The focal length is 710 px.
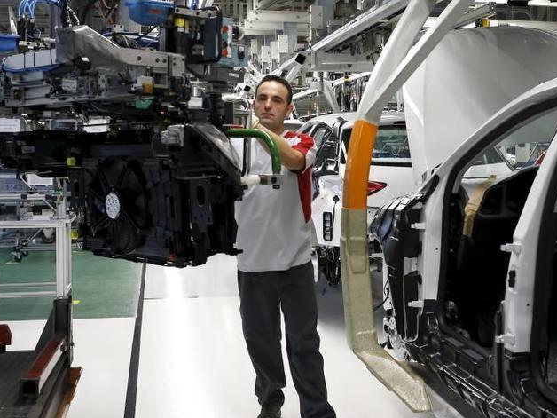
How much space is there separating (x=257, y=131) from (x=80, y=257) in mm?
7777

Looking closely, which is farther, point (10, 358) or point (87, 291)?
point (87, 291)

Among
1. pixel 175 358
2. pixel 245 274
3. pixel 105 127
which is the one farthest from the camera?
pixel 175 358

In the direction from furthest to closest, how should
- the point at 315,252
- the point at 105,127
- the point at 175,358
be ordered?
the point at 315,252, the point at 175,358, the point at 105,127

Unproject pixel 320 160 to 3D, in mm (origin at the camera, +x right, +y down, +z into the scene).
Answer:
(416, -481, 6944)

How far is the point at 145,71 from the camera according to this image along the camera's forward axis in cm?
248

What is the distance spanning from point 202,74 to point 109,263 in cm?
702

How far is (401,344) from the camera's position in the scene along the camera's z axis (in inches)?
142

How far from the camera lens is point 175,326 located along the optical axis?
230 inches

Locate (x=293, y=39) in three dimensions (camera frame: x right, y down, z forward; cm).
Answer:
(22, -252, 1050)

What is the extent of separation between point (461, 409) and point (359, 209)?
1.12 metres

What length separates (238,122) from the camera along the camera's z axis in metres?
8.45

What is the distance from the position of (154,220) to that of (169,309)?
12.5 feet

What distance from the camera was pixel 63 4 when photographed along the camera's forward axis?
9.75 ft

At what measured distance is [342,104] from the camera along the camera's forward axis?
1151 centimetres

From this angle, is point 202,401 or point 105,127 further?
point 202,401

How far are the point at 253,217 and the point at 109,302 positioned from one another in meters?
3.75

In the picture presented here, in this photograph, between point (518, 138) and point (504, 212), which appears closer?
point (504, 212)

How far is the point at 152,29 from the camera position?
10.3 ft

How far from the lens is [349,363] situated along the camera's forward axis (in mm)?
4928

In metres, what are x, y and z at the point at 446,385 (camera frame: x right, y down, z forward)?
(0.77, 0.80, 3.19)

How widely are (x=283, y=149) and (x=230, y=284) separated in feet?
14.6

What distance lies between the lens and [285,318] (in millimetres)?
3696
